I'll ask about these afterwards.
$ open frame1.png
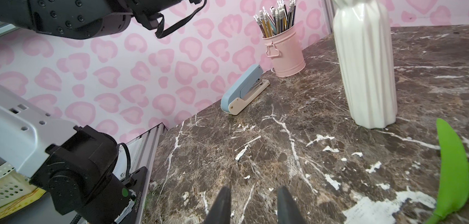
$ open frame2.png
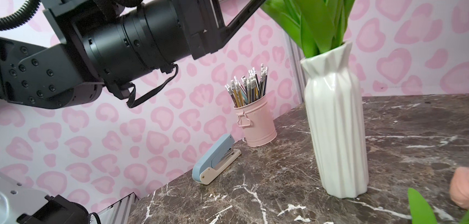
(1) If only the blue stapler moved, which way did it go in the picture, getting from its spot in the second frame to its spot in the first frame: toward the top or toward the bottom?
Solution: Toward the top
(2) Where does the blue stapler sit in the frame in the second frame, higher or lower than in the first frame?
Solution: Lower
